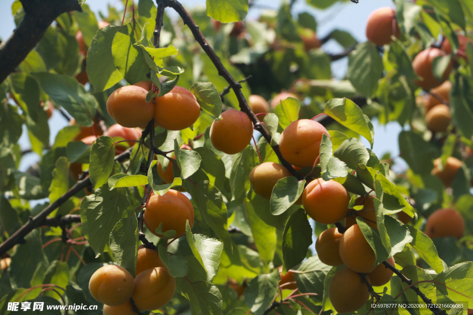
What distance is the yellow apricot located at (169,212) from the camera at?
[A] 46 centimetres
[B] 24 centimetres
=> A
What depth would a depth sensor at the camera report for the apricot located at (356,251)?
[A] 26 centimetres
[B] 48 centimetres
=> B
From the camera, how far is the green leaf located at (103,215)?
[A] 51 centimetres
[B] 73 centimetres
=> A
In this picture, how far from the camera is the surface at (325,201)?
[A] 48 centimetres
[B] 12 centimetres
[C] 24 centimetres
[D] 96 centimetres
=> A
